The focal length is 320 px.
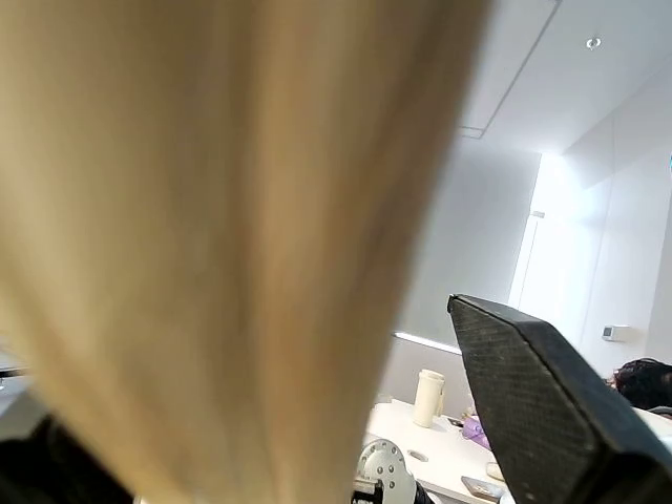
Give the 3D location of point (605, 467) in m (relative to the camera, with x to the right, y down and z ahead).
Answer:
(0.043, 0.031, 0.050)

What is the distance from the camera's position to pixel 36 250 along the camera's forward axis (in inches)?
2.45

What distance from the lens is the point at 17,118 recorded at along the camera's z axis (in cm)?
5.0

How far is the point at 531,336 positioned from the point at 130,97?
87 mm

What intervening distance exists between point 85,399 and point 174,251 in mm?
35

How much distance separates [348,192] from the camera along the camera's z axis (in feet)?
0.212

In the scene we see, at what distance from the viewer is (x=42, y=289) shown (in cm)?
6.3

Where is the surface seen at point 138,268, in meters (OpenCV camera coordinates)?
(-0.040, -0.001, 0.065)

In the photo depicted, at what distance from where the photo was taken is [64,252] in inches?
2.54

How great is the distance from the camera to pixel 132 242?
6.3 cm

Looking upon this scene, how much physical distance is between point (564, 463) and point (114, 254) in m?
0.092

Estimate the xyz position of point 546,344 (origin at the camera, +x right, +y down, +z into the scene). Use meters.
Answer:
(0.042, 0.014, 0.063)

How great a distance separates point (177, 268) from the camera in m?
0.066

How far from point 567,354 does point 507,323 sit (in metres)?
0.012

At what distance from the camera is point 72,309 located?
0.062 metres

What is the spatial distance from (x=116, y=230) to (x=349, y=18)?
0.185ft

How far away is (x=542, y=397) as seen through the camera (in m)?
0.059

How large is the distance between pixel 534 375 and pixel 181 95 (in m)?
0.082
